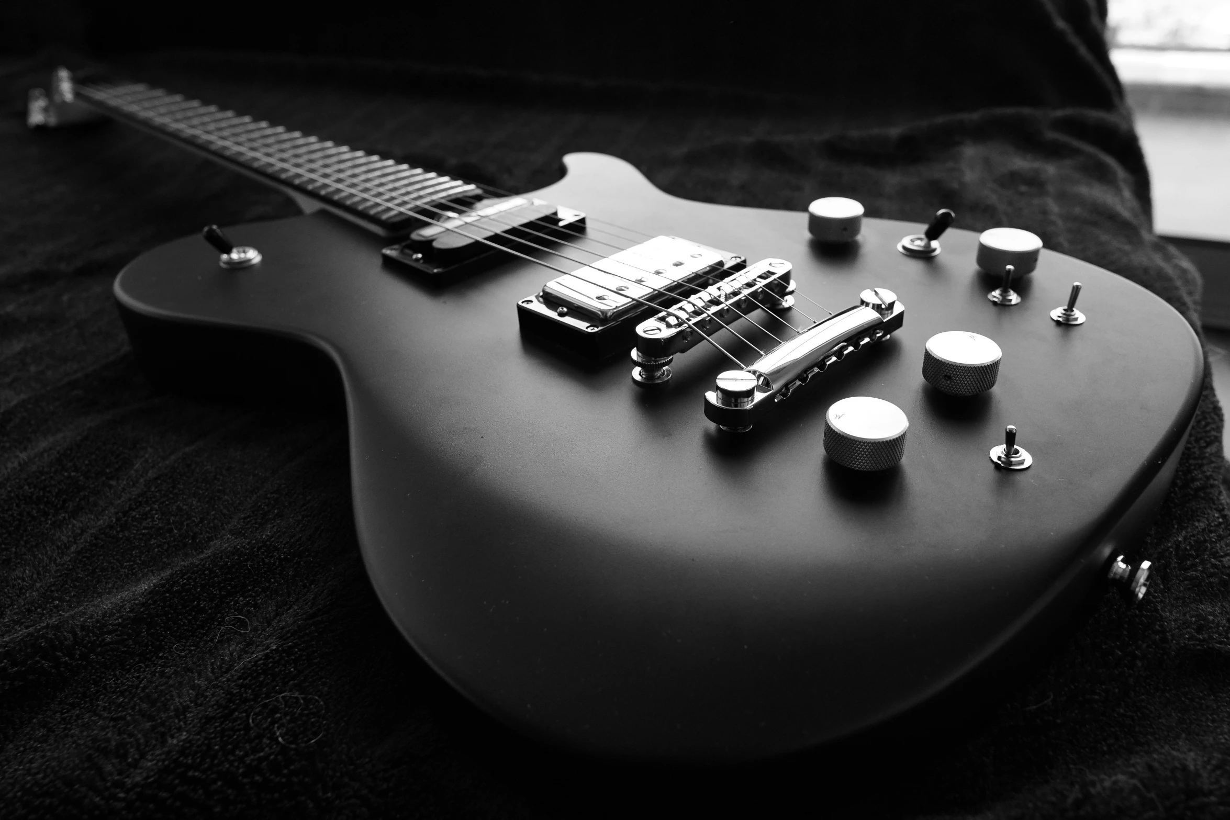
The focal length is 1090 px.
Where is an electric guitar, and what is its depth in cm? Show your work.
Location: (677, 433)
Endpoints: (117, 295), (1133, 545)
Size in the image = sqrt((1133 - 117)**2 + (545 - 295)**2) = 1046 px
Physical size ~ 37.0 cm
Depth = focal length * physical size / size in the image = 1090 * 37.0 / 1046 = 38.6 cm
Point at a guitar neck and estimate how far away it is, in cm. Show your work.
Location: (289, 160)
Endpoints: (75, 90), (466, 204)
Size in the image = sqrt((466 - 75)**2 + (204 - 90)**2) = 407 px
Physical size ~ 24.3 cm
Depth = focal length * physical size / size in the image = 1090 * 24.3 / 407 = 65.1 cm
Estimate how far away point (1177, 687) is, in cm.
35.7
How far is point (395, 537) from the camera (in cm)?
36.6
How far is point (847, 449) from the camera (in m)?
0.358
